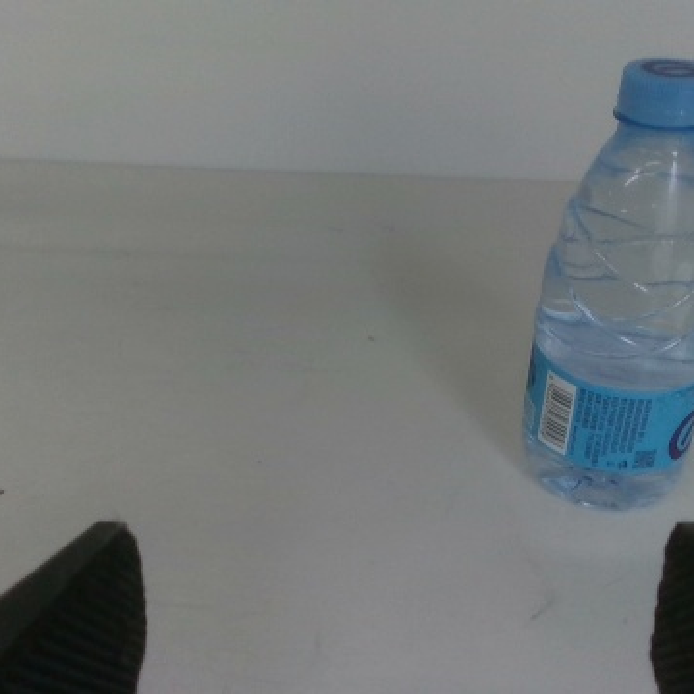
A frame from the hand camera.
What is the projected distance from the fingertips to the bottle at (635, 272) along the approach direction? A rough figure will do.
about 18 cm
Which way is the bottle at (635, 272) from the fingertips, left or right, and how far? A rough figure will do.
right 8 cm
